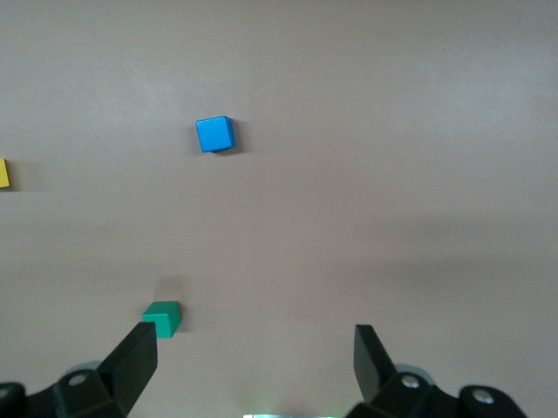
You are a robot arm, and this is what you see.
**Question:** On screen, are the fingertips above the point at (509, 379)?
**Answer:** Yes.

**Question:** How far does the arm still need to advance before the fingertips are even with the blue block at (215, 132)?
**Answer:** 15.0 in.

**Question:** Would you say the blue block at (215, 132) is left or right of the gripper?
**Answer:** Left.

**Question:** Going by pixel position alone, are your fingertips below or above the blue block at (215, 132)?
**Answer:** Below.

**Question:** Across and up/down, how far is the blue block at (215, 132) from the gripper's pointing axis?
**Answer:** Left: 3.4 in; up: 5.4 in.

